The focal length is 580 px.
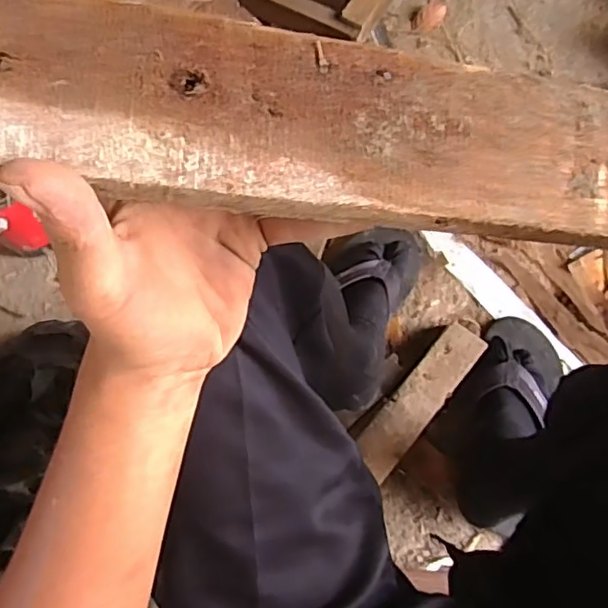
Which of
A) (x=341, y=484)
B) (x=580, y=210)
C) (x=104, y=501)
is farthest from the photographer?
(x=341, y=484)

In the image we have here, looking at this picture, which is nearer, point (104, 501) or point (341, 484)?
point (104, 501)

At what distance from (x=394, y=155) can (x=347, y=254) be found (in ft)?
1.953

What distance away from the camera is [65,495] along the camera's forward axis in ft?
0.859

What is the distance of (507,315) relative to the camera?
2.721ft

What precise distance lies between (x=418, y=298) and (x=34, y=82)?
0.702 meters

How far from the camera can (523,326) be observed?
2.674ft

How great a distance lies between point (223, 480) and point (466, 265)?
0.589m

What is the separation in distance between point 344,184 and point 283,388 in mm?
179

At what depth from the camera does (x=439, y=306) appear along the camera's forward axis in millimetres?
825

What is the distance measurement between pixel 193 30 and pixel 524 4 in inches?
38.41

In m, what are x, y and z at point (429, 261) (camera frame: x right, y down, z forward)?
(0.174, -0.064, 0.827)

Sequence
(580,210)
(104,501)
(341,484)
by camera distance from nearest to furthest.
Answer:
1. (580,210)
2. (104,501)
3. (341,484)

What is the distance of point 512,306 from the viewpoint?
0.831m

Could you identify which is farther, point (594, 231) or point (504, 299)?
point (504, 299)

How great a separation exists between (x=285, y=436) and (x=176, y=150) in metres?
0.221

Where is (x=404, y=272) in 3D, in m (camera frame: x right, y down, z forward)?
(0.132, -0.046, 0.790)

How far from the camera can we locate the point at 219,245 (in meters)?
0.255

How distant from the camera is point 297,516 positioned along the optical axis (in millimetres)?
365

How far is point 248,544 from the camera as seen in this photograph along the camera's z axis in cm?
34.2

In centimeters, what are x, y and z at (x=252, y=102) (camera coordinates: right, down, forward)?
(-1.7, -6.7, 18.5)

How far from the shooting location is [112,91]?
6.73 inches
